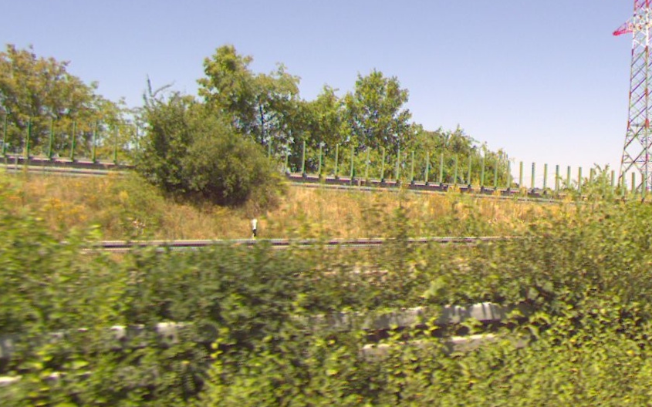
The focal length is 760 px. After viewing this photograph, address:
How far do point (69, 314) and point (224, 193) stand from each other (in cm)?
2418

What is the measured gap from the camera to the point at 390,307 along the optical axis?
170 inches

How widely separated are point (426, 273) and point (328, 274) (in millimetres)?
628

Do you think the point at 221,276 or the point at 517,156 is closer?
the point at 221,276

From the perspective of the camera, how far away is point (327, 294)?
14.2 ft

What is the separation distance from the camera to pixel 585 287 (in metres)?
4.77

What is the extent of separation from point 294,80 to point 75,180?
501 inches

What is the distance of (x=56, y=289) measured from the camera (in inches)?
156

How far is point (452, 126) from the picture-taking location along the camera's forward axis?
142 ft

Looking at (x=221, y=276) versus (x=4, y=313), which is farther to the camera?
(x=221, y=276)

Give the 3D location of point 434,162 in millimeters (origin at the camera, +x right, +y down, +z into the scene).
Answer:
(5744, -2082, 40010)

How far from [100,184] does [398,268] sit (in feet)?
77.3

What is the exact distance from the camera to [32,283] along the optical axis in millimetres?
4013

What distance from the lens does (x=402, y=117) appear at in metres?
41.2

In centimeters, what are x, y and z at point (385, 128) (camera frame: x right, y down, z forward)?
(319, -380, 4018)

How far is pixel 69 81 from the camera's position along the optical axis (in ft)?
120

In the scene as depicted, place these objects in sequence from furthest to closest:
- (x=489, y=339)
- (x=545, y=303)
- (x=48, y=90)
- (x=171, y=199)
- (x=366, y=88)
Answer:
(x=366, y=88) → (x=48, y=90) → (x=171, y=199) → (x=545, y=303) → (x=489, y=339)

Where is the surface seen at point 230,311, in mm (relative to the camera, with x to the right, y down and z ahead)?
(-466, 522, 4026)

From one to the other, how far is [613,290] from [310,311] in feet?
6.66

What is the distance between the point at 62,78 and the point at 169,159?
12.1 metres

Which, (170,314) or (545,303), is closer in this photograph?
(170,314)

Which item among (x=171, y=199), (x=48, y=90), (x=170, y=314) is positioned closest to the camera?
(x=170, y=314)

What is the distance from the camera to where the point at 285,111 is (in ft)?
124
